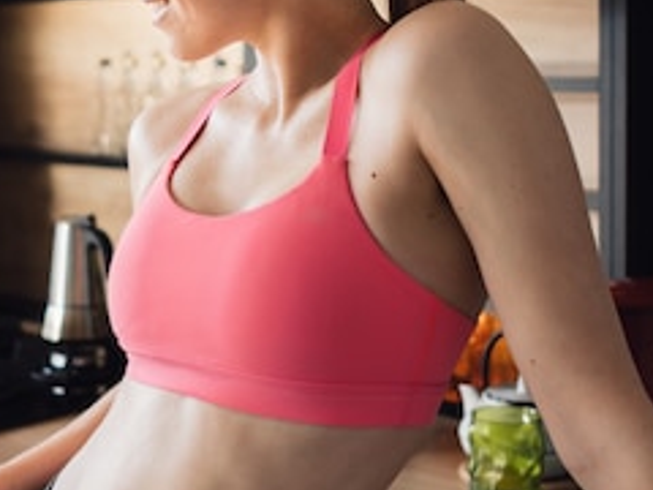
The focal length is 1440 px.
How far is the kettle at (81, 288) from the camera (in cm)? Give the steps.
Edge pixels: (80, 217), (77, 343)
Actual span ≈ 19.0 cm
Apparent span = √((80 - 77)² + (343 - 217)²) = 126 px
Distance from the camera = focal length · actual span / apparent span = 1440 · 19.0 / 126 = 217.1 cm
